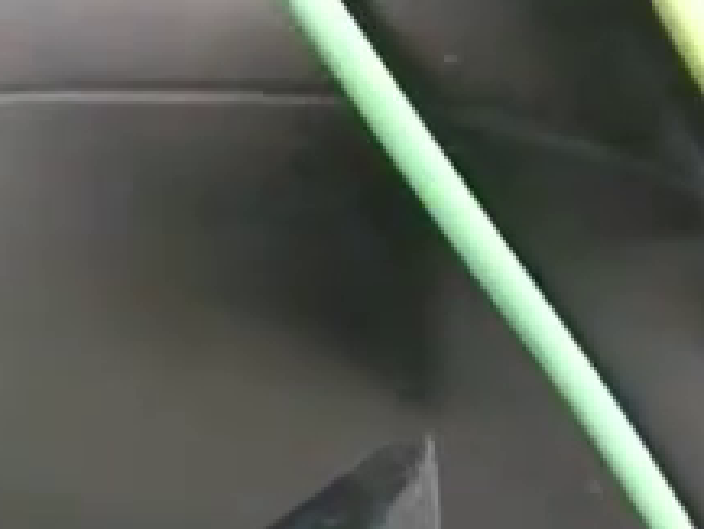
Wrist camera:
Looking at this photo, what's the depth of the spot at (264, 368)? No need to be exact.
It's roughly 5 inches from the lens.
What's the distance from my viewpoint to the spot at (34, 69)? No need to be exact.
About 4 inches from the camera.
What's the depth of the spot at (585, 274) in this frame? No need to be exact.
It's about 5 inches away.
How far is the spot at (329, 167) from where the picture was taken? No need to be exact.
5 inches.
